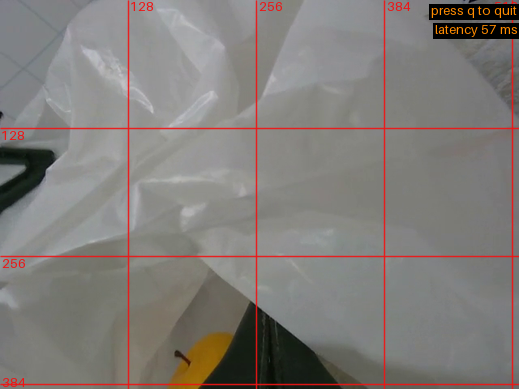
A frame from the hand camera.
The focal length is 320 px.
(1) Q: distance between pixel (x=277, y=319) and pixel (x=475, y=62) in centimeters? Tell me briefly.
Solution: 38.5 centimeters
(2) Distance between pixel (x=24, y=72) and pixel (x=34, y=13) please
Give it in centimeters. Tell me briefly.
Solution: 10.5 centimeters or so.
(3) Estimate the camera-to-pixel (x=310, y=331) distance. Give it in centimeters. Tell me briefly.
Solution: 11.6 centimeters, roughly.
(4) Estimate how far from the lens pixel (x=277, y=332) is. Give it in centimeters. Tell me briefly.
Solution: Roughly 6.9 centimeters from the viewpoint.
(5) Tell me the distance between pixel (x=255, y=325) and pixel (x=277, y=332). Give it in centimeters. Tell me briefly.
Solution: Estimated: 0.5 centimeters.
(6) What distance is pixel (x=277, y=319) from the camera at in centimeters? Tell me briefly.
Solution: Roughly 7.4 centimeters.
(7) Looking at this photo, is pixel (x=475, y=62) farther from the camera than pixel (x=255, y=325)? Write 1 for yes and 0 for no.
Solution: 1
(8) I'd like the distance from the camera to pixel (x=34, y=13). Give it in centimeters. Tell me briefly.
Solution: I'd estimate 54.8 centimeters.
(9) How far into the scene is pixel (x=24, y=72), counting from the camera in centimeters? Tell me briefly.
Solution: Looks like 54.3 centimeters.
